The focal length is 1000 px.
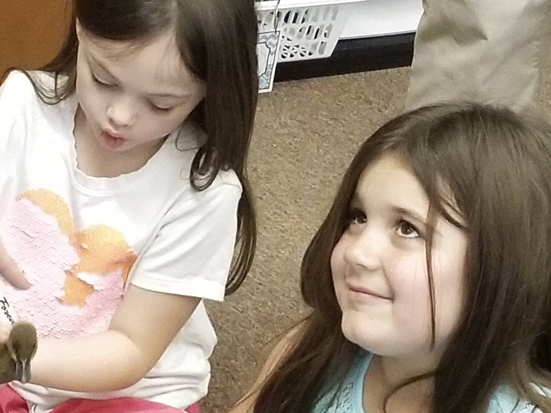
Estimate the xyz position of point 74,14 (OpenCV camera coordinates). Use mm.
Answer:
(-199, -190, 978)

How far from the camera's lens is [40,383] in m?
0.91

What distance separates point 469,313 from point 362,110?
3.62 ft

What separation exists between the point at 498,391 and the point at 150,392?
0.36m

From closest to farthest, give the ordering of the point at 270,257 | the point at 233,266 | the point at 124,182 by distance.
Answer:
1. the point at 124,182
2. the point at 233,266
3. the point at 270,257

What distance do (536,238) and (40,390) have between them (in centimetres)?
51

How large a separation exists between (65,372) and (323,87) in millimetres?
1145

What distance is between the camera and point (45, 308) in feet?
3.27

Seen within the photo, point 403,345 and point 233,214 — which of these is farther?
point 233,214

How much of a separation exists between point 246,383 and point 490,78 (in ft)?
1.58

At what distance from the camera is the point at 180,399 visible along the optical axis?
104 cm

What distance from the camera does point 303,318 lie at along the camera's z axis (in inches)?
43.1

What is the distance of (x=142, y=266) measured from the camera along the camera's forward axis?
962mm

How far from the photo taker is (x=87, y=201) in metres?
0.99

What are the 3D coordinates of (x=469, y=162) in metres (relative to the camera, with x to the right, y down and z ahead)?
(0.15, -0.03, 0.80)

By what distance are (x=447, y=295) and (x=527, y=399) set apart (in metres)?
0.13

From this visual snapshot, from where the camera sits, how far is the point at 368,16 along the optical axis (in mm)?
2090

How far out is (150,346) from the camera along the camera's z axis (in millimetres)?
963

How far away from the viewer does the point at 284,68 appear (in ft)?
6.37

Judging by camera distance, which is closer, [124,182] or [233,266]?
[124,182]

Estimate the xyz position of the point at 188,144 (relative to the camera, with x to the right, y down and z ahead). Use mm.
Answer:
(-86, -61, 990)

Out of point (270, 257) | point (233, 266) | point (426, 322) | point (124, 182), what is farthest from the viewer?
point (270, 257)

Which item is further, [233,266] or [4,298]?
[233,266]
